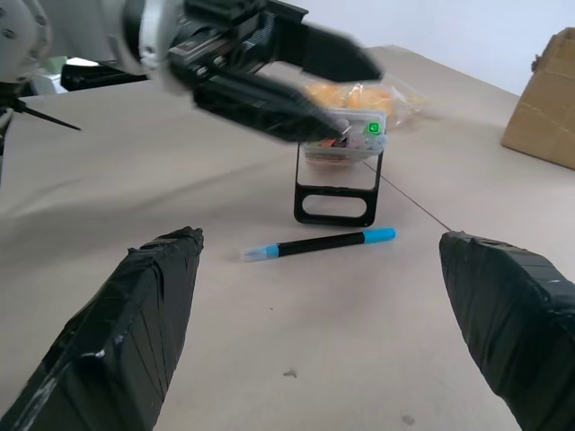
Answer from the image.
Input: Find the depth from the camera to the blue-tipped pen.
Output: 0.319 m
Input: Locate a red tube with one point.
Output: I can't find the red tube in this picture.
